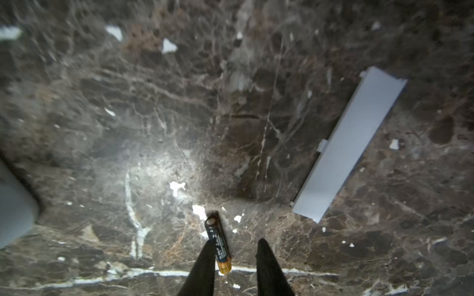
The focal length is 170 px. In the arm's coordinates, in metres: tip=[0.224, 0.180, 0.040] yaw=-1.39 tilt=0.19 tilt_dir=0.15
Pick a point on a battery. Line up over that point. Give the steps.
Battery: pixel (213, 225)
Going straight down, the gripper lands at: (235, 214)
Error right in the picture ~ -0.016 m
Error up in the picture ~ -0.004 m
Picture right, in the arm's axes = (cos(yaw), sin(yaw)) = (cos(-1.39), sin(-1.39)) = (0.180, -0.984)
Picture up, in the arm's axes = (-sin(yaw), cos(yaw)) = (0.984, 0.180)
Move = error right * picture right + error up * picture up = -0.016 * (0.180, -0.984) + (-0.004) * (0.984, 0.180) = (-0.007, 0.015) m
Goal = tip + move = (0.224, 0.180) + (-0.007, 0.015) = (0.217, 0.195) m
Length of the move = sqrt((-0.007)**2 + 0.015**2) = 0.017 m
Lined up to begin with (within 0.02 m)? 0.017 < 0.02, so yes
